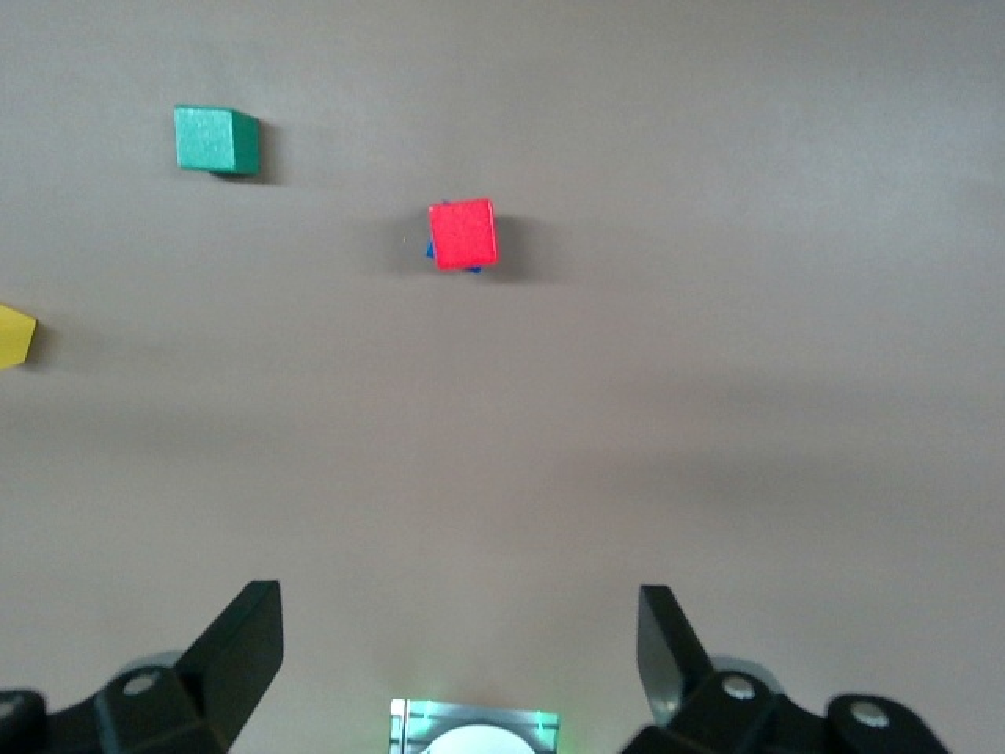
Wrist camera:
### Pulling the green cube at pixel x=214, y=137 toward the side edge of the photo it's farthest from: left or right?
Right

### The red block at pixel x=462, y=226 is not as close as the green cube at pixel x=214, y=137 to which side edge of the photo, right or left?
Left

